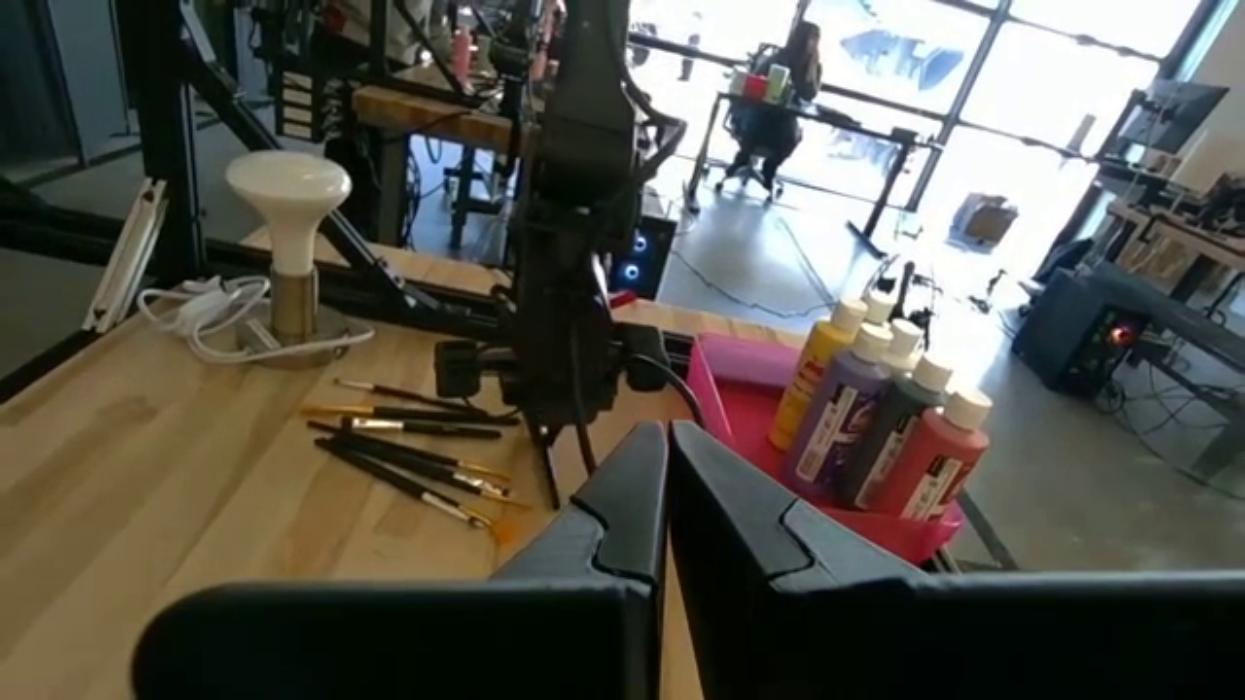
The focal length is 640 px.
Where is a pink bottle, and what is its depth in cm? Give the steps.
Location: (944, 448)
Edge pixels: (904, 515), (977, 391)
Apparent size = sqrt((977 - 904)**2 + (515 - 391)**2) = 144 px
Actual size ~ 11.0 cm
Depth = focal length * actual size / apparent size = 640 * 11.0 / 144 = 48.9 cm
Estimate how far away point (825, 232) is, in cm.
447.4
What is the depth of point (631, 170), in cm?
41.2
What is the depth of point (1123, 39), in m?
3.824
